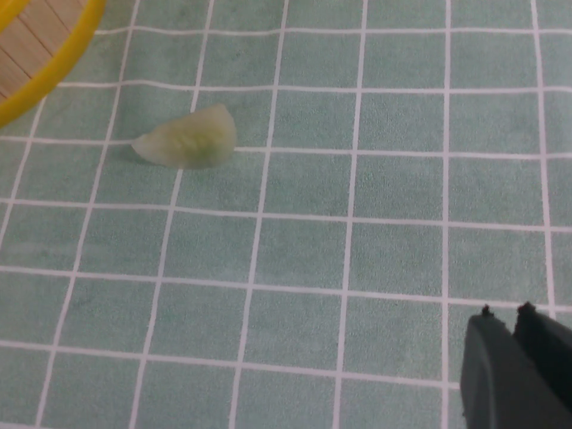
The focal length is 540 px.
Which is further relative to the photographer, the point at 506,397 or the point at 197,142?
the point at 197,142

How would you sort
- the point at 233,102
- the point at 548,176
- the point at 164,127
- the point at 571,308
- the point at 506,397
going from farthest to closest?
the point at 233,102 > the point at 164,127 > the point at 548,176 > the point at 571,308 > the point at 506,397

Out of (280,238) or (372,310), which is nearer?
(372,310)

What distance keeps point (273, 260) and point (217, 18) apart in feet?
0.544

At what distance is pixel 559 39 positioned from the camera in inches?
12.03

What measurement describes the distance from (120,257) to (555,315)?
0.222 meters

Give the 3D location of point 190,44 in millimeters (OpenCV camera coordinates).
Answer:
(-60, -106, 343)

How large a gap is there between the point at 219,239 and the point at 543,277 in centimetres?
16.4

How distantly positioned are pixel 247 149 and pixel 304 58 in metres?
0.067

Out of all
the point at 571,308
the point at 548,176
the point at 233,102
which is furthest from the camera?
the point at 233,102

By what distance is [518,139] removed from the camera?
28.7 cm

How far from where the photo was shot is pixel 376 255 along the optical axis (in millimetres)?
276

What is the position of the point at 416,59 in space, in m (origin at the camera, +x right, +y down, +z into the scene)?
(0.076, -0.090, 0.314)

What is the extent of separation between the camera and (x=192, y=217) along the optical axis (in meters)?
0.298

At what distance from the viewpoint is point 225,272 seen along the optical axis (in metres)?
0.284

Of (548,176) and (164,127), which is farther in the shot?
(164,127)

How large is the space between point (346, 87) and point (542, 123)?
0.354 ft

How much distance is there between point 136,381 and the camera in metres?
0.270

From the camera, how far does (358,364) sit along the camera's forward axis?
258 millimetres

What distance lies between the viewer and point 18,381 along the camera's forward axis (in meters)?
0.279

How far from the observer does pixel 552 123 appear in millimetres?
288

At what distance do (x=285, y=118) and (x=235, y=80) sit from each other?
0.042 m

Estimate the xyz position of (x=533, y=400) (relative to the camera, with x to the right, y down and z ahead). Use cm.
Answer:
(3.7, 2.8, 8.1)
